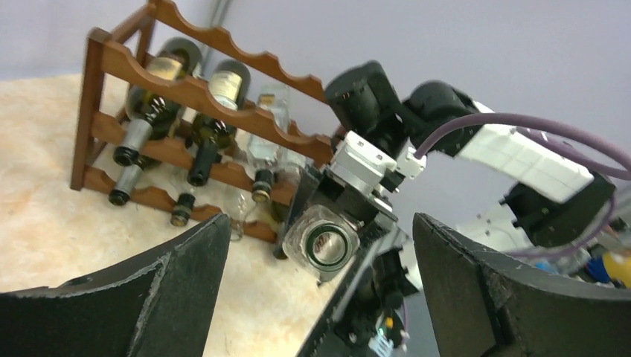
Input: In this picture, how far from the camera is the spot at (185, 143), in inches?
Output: 19.4
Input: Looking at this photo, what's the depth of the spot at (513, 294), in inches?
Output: 2.8
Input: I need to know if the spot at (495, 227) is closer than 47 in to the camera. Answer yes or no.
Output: Yes
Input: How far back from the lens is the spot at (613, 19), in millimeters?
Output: 558
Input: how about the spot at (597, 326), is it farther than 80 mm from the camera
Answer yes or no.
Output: No
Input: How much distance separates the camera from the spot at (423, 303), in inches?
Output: 29.9
